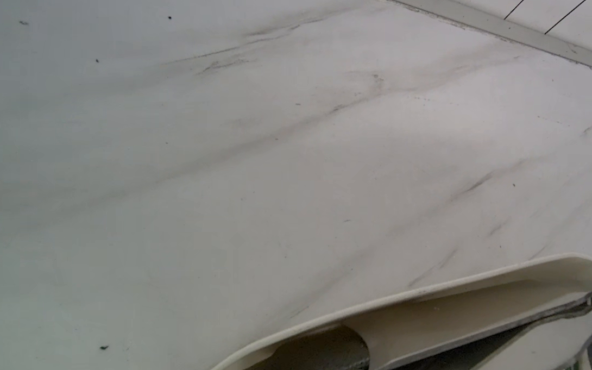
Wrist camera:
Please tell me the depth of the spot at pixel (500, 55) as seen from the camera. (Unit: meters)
Maybe 0.293 m.
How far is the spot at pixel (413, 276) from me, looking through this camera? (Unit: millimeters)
227 mm, roughly.
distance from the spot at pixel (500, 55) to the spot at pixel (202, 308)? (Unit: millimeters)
~294 mm
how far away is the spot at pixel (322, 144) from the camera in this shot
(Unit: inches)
About 9.4 in.
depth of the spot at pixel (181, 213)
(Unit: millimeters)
That's 213 mm.
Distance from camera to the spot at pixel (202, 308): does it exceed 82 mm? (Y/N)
Y
